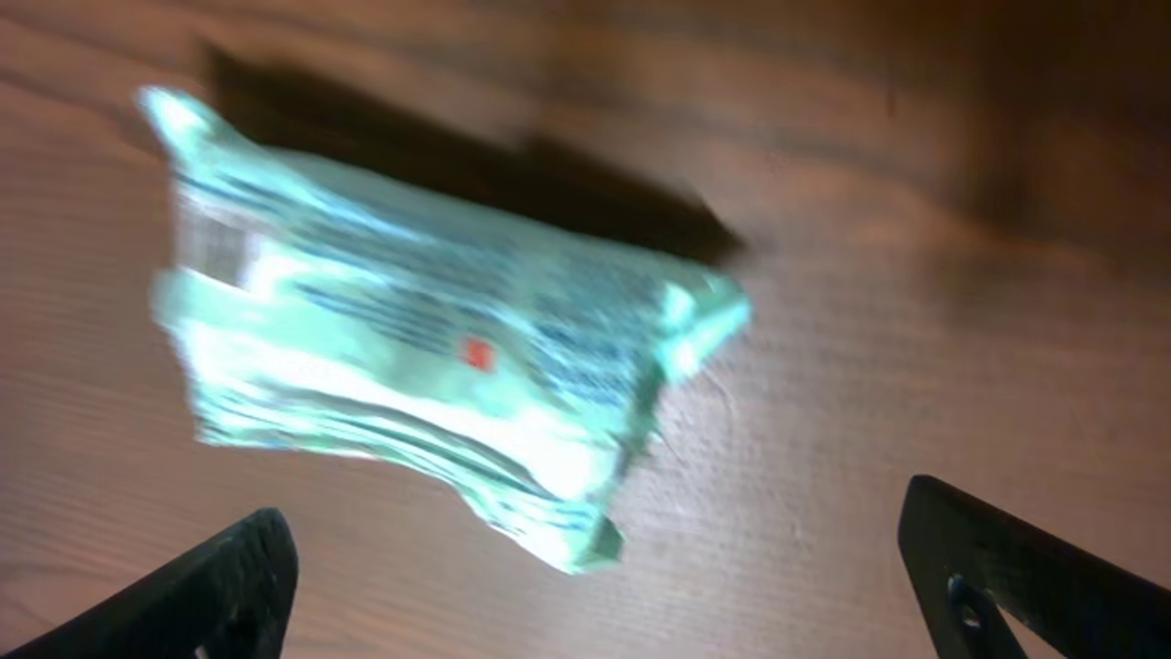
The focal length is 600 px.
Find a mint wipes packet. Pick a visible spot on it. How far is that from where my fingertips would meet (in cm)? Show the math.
Where the fingertips would meet: pixel (578, 545), depth ≈ 9.5 cm
Mint wipes packet: pixel (429, 335), depth ≈ 11.0 cm
Ahead = object depth − fingertip depth = 11.0 − 9.5 = 1.5 cm
Right of the fingertips ≈ -2.8 cm
Down from the fingertips ≈ -3.3 cm
Total distance = √(ahead² + right² + down²) = √(1.5² + (-2.8)² + (-3.3)²) = 4.6 cm
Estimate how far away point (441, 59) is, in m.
0.115
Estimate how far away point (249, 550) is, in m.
0.079
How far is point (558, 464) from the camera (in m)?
0.115
